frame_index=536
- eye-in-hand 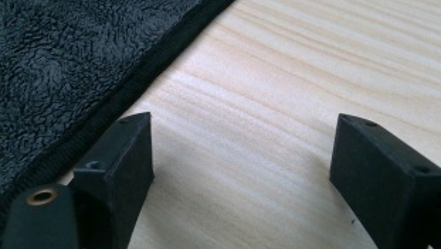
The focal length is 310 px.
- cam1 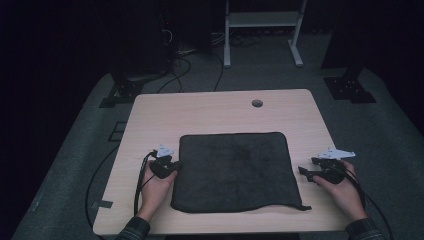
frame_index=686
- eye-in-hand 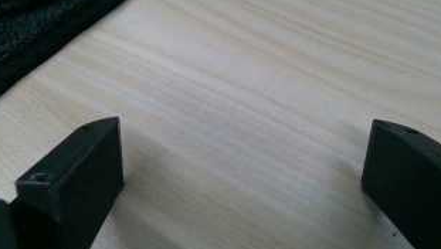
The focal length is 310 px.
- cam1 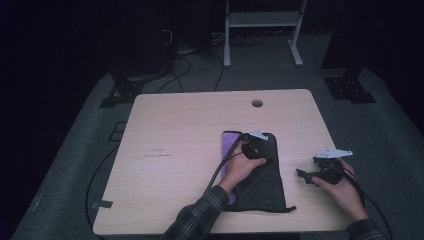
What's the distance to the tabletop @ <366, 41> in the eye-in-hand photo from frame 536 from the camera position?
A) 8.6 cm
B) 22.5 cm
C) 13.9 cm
C
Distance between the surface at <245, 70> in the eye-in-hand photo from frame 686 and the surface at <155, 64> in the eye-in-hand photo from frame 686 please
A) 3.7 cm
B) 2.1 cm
A
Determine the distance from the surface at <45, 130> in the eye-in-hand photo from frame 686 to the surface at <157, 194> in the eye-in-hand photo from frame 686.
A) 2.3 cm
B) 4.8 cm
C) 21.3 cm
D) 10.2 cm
B
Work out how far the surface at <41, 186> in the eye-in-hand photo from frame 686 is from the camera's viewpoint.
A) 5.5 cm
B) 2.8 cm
A
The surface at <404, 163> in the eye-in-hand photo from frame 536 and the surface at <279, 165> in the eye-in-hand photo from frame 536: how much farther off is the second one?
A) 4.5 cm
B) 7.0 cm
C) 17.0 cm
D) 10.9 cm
A
